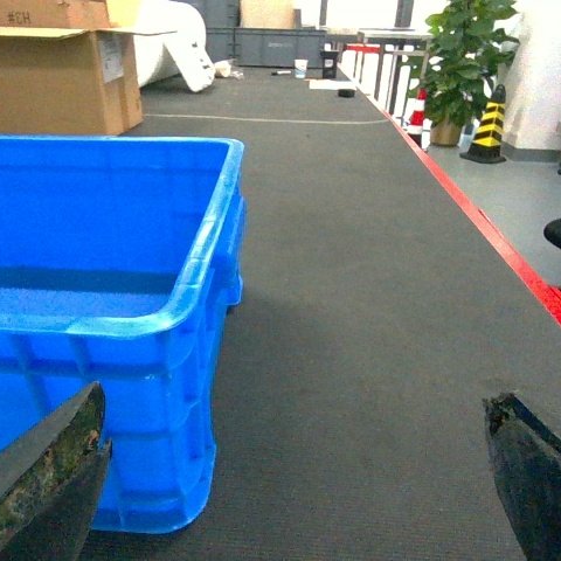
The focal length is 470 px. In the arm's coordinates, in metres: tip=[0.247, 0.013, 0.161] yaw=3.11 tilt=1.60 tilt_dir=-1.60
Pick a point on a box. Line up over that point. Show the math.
Box: pixel (8, 397)
Going straight down, the gripper lands: below the image
Error right in the image ~ -0.131 m
Error up in the image ~ 0.098 m
Image right, in the arm's axes = (cos(yaw), sin(yaw)) = (cos(3.11), sin(3.11)) = (-1.000, 0.032)
Image up, in the arm's axes = (-sin(yaw), cos(yaw)) = (-0.032, -1.000)
Move = error right * image right + error up * image up = -0.131 * (-1.000, 0.032) + 0.098 * (-0.032, -1.000) = (0.128, -0.102) m
Target = tip + move = (0.247, 0.013) + (0.128, -0.102) = (0.375, -0.089) m
Distance to move = sqrt(0.128**2 + (-0.102)**2) = 0.164 m
Lined up before the move (within 0.02 m)? 0.164 >= 0.02, so no
